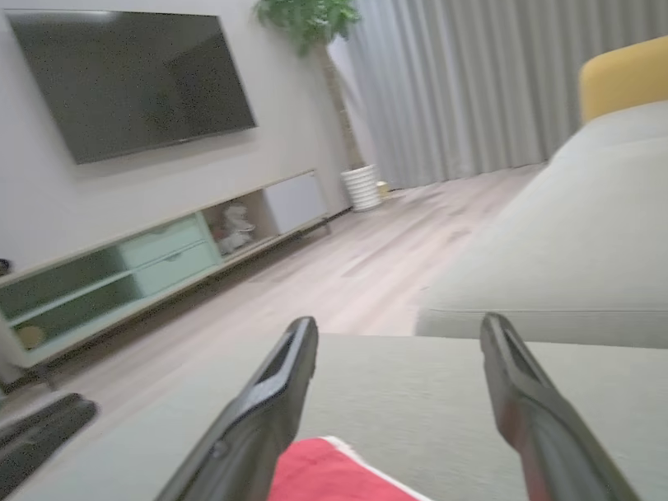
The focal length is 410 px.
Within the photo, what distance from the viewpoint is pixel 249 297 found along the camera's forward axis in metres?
2.221

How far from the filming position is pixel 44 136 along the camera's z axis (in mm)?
2204

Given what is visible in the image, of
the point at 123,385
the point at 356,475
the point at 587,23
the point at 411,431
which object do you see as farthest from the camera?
the point at 587,23

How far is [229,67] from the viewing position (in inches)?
116.54

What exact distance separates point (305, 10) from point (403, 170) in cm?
165.2

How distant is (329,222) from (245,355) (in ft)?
10.229

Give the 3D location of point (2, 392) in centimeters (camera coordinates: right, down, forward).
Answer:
(-148.6, 64.3, 194.0)

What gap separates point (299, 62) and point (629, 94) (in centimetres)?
246.4

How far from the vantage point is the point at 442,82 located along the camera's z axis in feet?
12.213

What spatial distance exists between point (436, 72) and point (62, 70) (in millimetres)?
2780

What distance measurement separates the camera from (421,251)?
203.7 centimetres

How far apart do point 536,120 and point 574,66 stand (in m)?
0.469

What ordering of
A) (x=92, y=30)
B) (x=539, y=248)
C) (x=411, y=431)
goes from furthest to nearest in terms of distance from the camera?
(x=92, y=30) > (x=539, y=248) > (x=411, y=431)

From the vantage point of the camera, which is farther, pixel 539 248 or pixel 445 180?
pixel 445 180

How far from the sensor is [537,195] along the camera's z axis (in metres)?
0.936

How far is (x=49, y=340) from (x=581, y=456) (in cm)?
236.0

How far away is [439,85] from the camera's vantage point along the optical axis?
374.6cm

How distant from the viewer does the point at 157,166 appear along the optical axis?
2.598 m

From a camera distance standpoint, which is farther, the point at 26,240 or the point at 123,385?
the point at 26,240

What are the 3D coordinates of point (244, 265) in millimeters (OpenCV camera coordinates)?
(-631, 116, 3027)

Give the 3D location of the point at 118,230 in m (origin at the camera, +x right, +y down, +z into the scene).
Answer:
(-1.151, -0.099, 2.384)

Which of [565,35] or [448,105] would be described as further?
[448,105]

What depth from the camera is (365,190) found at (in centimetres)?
368.7
